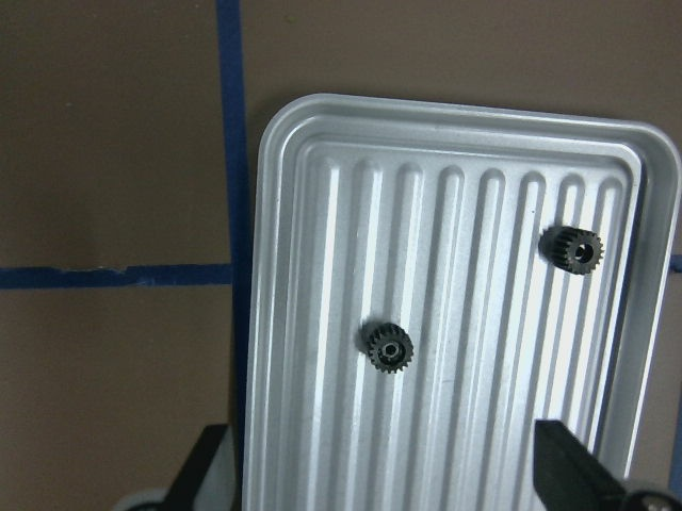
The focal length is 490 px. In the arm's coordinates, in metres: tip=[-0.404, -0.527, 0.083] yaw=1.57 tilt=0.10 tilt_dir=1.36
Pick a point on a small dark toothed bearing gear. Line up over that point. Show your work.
Small dark toothed bearing gear: at (389, 343)
Going straight down, the gripper lands at: (352, 357)
Offset right in the image ≈ 0.017 m
Offset up in the image ≈ 0.009 m
Image right, in the arm's axes = (cos(yaw), sin(yaw)) = (cos(1.57), sin(1.57)) = (0.001, 1.000)
Image up, in the arm's axes = (-sin(yaw), cos(yaw)) = (-1.000, 0.001)
Move = offset right · image right + offset up · image up = 0.017 · (0.001, 1.000) + 0.009 · (-1.000, 0.001) = (-0.009, 0.017) m
Goal = tip + move = (-0.404, -0.527) + (-0.009, 0.017) = (-0.413, -0.510) m
Distance to move = √((-0.009)² + 0.017²) = 0.019 m
Lined up to begin with (within 0.02 m)? 0.019 < 0.02, so yes
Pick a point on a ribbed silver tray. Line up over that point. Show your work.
Ribbed silver tray: at (406, 212)
Going straight down, the gripper lands at: (352, 357)
Offset right in the image ≈ 0.027 m
Offset up in the image ≈ 0.070 m
Image right, in the arm's axes = (cos(yaw), sin(yaw)) = (cos(1.57), sin(1.57)) = (0.001, 1.000)
Image up, in the arm's axes = (-sin(yaw), cos(yaw)) = (-1.000, 0.001)
Move = offset right · image right + offset up · image up = 0.027 · (0.001, 1.000) + 0.070 · (-1.000, 0.001) = (-0.070, 0.027) m
Goal = tip + move = (-0.404, -0.527) + (-0.070, 0.027) = (-0.474, -0.500) m
Distance to move = √((-0.070)² + 0.027²) = 0.075 m
Lined up to begin with (within 0.02 m)? 0.075 ≥ 0.02, so no
